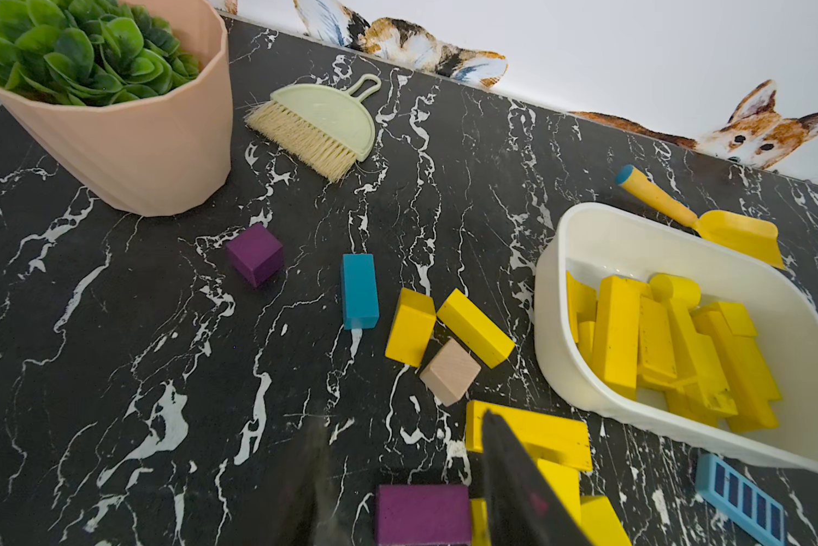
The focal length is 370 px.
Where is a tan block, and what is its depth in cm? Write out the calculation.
Position in the image: (452, 370)
Edges: (434, 357), (466, 389)
Span in pixels = sqrt((466 - 434)^2 + (389 - 357)^2) = 45 px
Real span ≈ 3.0 cm
Distance = focal length * real span / span in pixels = 370 * 3.0 / 45 = 24.7 cm
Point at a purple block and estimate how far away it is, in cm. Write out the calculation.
Position in the image: (423, 514)
Edges: (377, 516), (470, 516)
Span in pixels = 470 - 377 = 93 px
Real span ≈ 5.8 cm
Distance = focal length * real span / span in pixels = 370 * 5.8 / 93 = 23.1 cm
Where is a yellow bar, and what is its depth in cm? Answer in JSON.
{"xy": [477, 332], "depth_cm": 28.2}
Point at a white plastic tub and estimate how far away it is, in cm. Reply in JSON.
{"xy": [605, 240], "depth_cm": 34.6}
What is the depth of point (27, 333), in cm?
24.2
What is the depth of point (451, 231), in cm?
36.0
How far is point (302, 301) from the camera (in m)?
0.293
